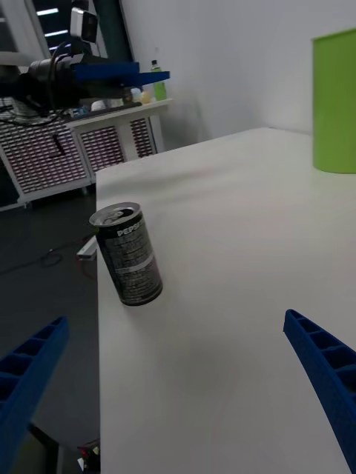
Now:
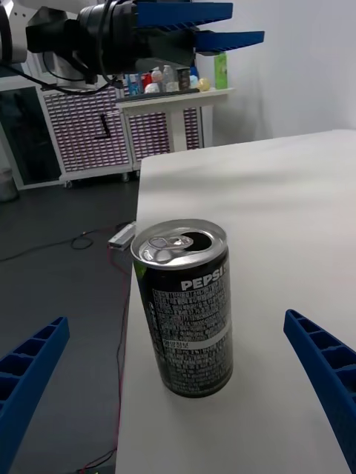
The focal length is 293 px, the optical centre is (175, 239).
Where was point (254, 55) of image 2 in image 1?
[186, 68]
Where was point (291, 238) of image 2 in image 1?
[207, 214]
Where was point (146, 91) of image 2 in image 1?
[93, 109]
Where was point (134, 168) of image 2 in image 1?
[92, 181]
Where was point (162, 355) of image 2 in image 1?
[117, 280]
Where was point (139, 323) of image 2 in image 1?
[105, 279]
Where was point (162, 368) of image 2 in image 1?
[119, 291]
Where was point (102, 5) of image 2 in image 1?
[49, 60]
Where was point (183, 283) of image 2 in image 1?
[118, 232]
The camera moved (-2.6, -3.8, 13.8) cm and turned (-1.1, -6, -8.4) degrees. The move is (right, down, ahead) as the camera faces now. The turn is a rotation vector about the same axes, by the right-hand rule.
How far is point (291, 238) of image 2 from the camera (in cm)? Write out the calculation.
Match in image 1: (207, 214)
Lens distortion: small
Without the rotation = (207, 214) rotated by (1.1, 6, 8.4) degrees = (242, 215)
Parallax in x = 242 − 291 = -49 px
Pixels from centre = 242 − 175 = 67 px
Depth = (focal length × move right − pixels from centre × move ahead) / parallax = (293 × (-2.6) − 67 × 13.8) / (-49) = (-761.8 − 924.6) / (-49) = -1686.4 / (-49) = 34.4 cm
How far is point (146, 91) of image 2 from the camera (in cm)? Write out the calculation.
Match in image 1: (93, 109)
Lens distortion: small
Without the rotation = (93, 109) rotated by (1.1, 6, 8.4) degrees = (144, 97)
Parallax in y = 97 − 91 = 6 px, too small to triangulate
Estimated depth ≈ 155.7 cm
